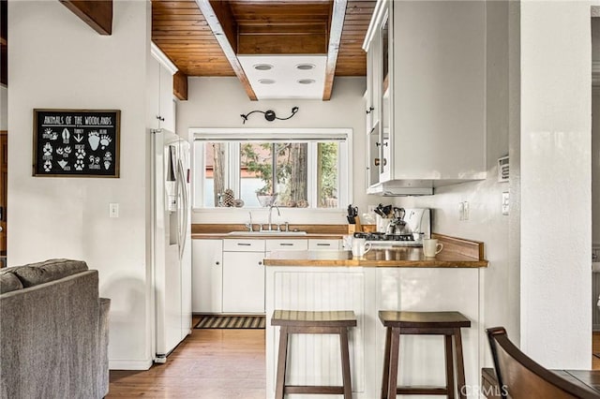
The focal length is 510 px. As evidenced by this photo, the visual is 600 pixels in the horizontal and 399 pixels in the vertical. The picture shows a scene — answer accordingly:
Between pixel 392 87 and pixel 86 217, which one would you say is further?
pixel 86 217

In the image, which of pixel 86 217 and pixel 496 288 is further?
pixel 86 217

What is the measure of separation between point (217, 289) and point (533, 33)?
13.3 feet

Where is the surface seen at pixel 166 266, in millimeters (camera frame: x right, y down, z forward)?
(-1010, 507, 3832)

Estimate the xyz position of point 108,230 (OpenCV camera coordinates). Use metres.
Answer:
(-1.36, 0.22, 3.60)

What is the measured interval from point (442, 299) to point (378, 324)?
0.37 m

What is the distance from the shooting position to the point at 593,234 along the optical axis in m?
3.86

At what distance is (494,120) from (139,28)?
2479 millimetres

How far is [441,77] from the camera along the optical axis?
2762 mm

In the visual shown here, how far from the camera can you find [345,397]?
8.16ft

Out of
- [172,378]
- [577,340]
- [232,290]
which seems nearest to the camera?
[577,340]

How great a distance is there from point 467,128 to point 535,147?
911mm

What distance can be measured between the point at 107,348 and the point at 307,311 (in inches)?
48.2

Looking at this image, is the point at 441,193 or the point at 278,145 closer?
the point at 441,193

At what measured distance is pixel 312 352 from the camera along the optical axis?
2.71 meters

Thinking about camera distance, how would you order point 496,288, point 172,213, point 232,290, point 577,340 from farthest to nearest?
point 232,290 > point 172,213 > point 496,288 > point 577,340

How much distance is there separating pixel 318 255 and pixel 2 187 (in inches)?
145

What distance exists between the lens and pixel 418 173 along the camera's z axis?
2799 mm

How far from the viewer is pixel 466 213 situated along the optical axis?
3012mm

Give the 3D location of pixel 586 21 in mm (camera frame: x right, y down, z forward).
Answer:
(1049, -654, 1856)

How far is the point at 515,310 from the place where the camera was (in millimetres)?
1923

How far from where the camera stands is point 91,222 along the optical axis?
3600mm

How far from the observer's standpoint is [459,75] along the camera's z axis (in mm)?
2754
